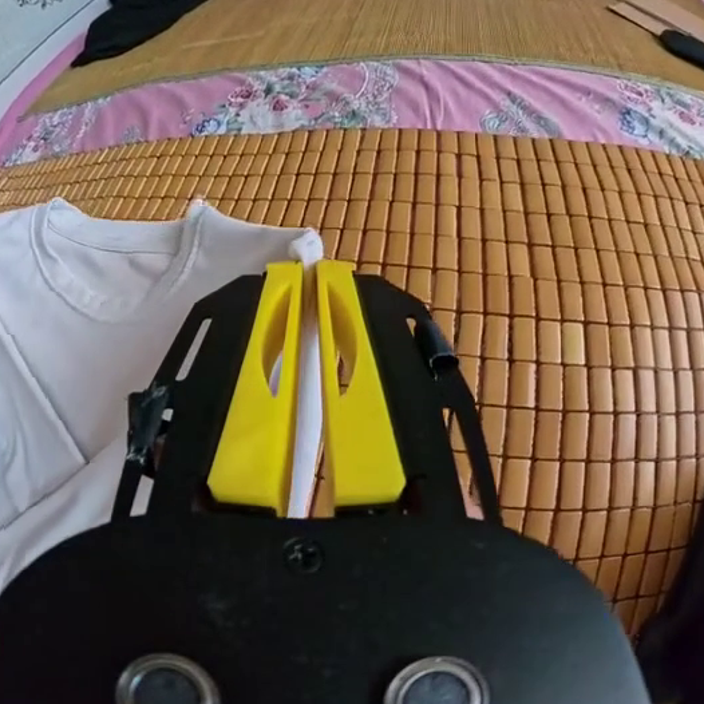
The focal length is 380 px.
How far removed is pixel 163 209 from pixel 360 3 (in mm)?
721

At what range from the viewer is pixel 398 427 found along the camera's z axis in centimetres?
7.6

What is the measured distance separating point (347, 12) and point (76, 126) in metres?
0.749

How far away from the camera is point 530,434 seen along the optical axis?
1.161ft

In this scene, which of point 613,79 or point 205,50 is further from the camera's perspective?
point 205,50

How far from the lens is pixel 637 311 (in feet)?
1.213

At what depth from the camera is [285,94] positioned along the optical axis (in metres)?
0.562

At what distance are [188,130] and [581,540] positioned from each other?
831 millimetres

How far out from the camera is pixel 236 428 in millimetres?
71

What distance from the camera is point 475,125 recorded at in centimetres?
48.0

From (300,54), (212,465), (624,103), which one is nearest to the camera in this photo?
(212,465)

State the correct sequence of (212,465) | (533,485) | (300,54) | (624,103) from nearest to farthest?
1. (212,465)
2. (533,485)
3. (624,103)
4. (300,54)

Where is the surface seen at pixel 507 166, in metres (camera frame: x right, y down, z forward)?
(0.220, -0.239, 0.449)

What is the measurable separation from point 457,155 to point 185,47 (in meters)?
0.817

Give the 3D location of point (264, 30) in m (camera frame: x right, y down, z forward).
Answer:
(-0.196, -0.767, 0.666)

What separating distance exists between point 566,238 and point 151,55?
1109 millimetres

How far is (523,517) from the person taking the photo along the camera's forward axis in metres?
0.333

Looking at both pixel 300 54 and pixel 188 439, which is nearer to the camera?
pixel 188 439

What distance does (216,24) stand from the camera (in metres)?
0.722

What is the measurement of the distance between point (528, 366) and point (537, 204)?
0.211m

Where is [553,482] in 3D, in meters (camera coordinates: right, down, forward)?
(0.195, 0.133, 0.338)

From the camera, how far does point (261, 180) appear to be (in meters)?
0.502

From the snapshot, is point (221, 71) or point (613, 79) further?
point (221, 71)
